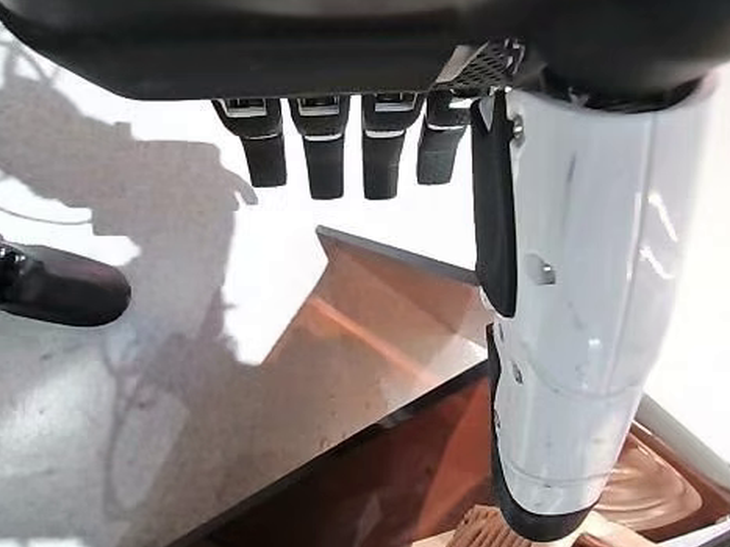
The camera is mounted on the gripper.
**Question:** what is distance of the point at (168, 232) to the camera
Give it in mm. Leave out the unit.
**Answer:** 491

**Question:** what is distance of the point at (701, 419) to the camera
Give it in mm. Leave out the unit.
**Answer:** 1029

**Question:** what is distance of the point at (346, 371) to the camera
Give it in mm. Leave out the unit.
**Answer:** 601

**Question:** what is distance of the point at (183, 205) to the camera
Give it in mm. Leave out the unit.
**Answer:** 497

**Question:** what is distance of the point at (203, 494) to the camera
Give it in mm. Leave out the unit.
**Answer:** 527

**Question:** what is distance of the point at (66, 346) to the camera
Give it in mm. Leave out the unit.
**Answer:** 456

